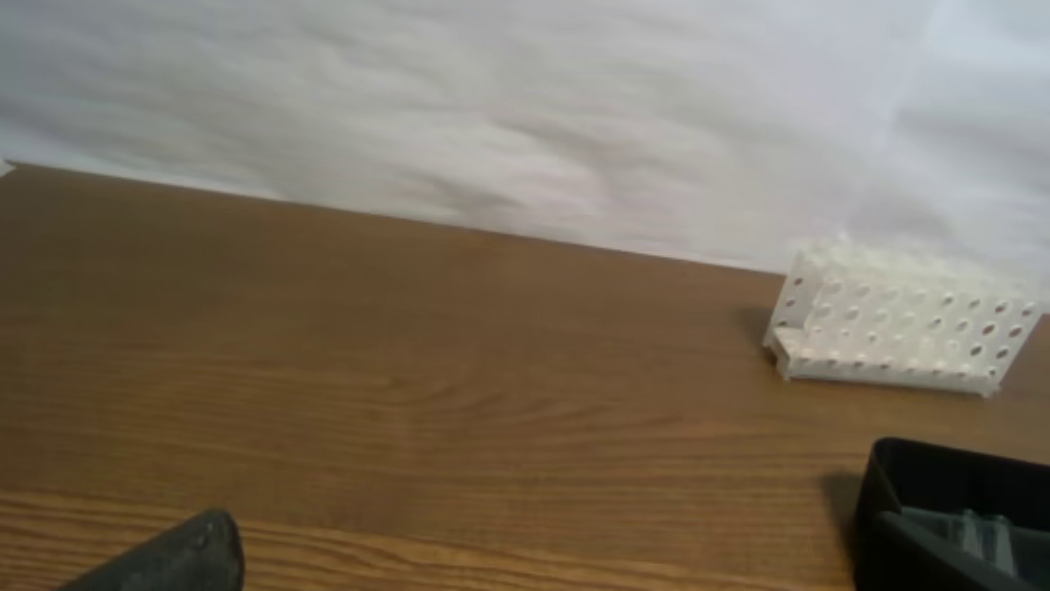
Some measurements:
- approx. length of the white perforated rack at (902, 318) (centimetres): 19
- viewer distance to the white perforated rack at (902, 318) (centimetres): 46
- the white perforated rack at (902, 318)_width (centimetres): 10
